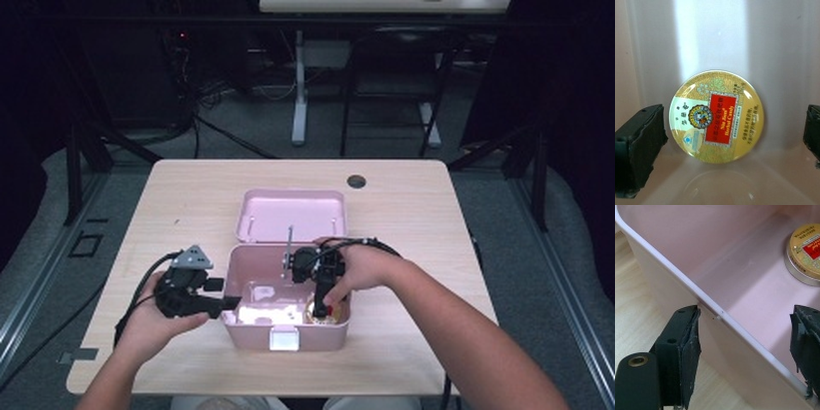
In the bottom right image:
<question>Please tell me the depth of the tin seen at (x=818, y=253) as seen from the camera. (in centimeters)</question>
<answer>23.1</answer>
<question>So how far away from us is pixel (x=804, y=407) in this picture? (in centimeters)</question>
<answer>8.6</answer>
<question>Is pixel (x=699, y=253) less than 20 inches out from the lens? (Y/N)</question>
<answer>Y.</answer>
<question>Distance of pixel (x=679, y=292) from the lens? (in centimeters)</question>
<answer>10.3</answer>
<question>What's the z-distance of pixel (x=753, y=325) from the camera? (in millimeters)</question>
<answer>220</answer>
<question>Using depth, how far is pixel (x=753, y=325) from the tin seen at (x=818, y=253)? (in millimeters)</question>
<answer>103</answer>
